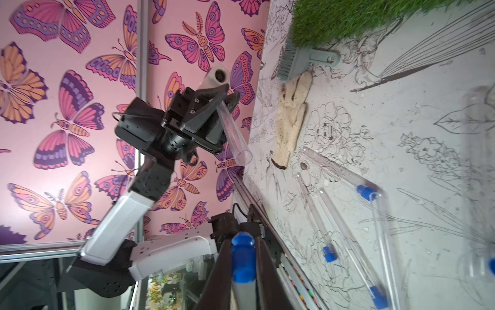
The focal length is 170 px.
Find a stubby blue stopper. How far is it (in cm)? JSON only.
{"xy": [243, 241], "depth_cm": 8.9}
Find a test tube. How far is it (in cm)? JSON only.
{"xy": [315, 218], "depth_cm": 33.1}
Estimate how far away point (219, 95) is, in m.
0.22
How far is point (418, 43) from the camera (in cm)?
20.1
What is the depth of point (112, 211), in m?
0.33
